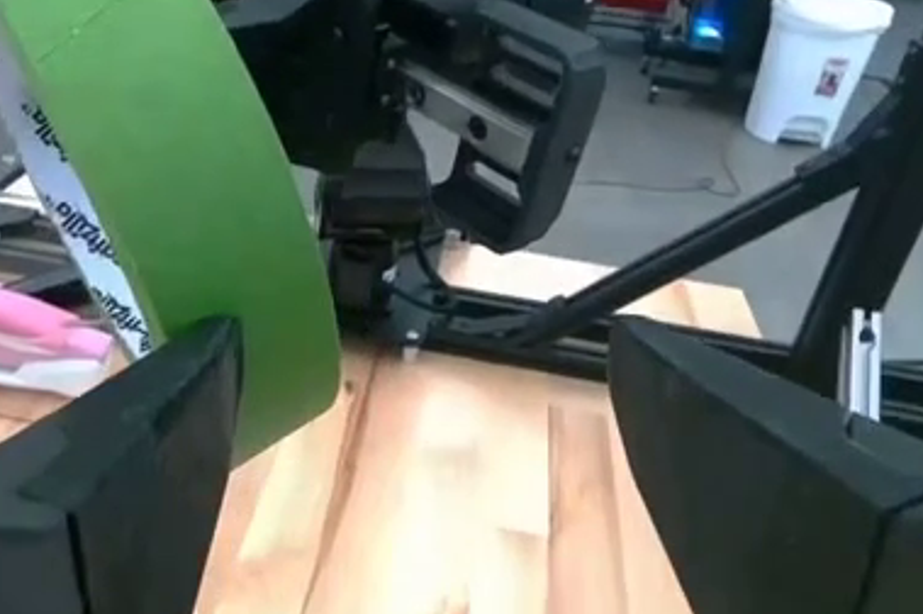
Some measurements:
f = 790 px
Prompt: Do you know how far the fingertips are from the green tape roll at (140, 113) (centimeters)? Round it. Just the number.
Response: 5

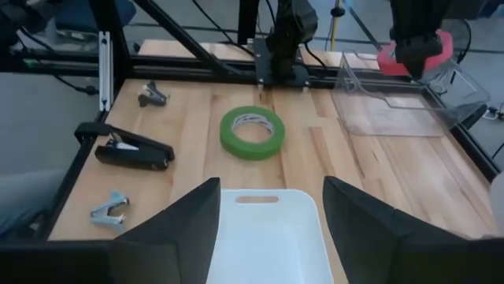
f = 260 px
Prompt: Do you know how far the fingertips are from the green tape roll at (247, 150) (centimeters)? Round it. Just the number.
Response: 33

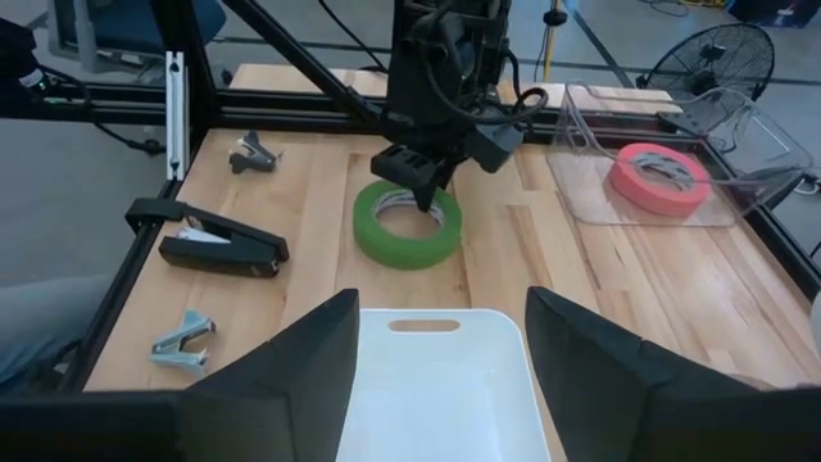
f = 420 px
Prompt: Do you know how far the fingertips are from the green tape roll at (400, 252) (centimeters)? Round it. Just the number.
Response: 33

